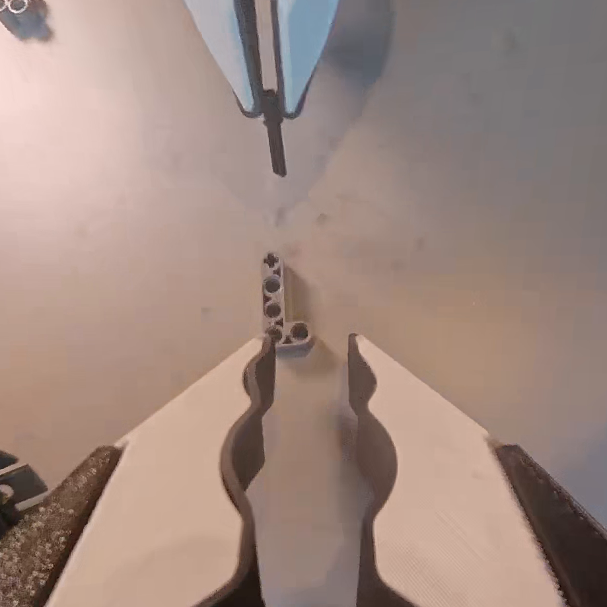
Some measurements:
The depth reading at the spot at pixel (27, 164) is 20 cm.
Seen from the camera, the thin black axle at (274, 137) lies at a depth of 16 cm.
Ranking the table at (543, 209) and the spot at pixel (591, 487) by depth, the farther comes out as the table at (543, 209).
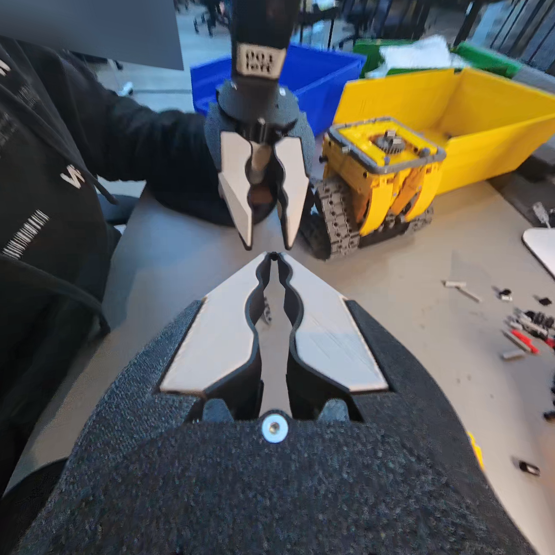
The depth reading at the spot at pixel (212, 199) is 33 cm.
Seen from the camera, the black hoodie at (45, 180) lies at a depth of 20 cm.
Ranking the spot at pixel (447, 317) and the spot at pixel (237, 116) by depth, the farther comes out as the spot at pixel (447, 317).
